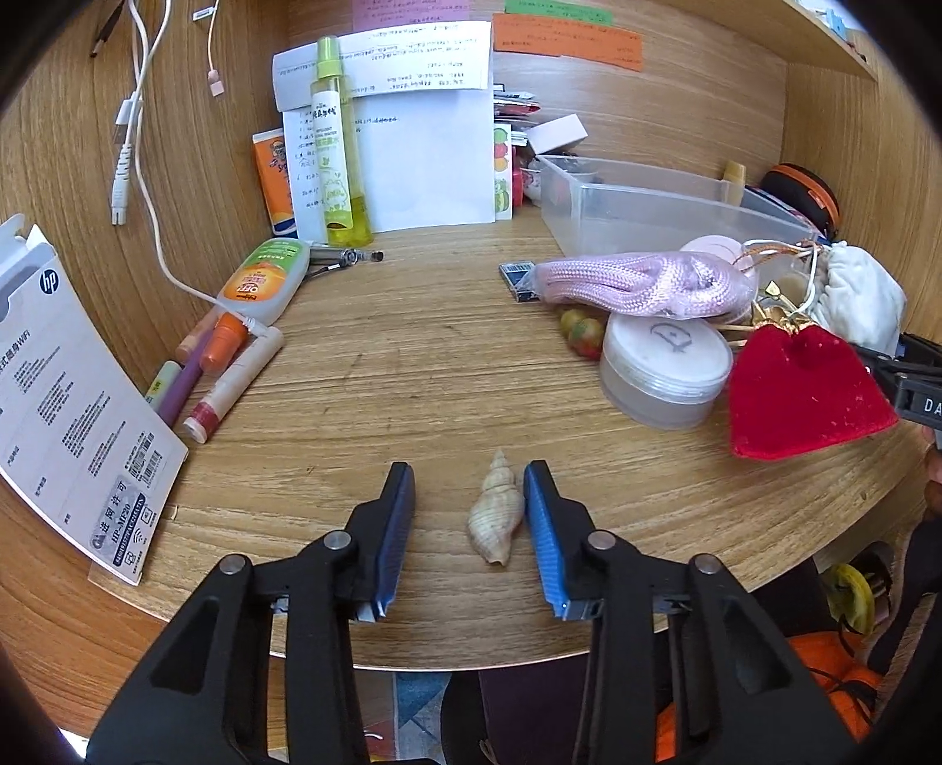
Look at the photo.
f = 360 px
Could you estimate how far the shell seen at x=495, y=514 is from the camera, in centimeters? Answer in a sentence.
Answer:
The shell seen at x=495, y=514 sits 11 cm from the camera.
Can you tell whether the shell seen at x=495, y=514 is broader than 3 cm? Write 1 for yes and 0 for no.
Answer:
0
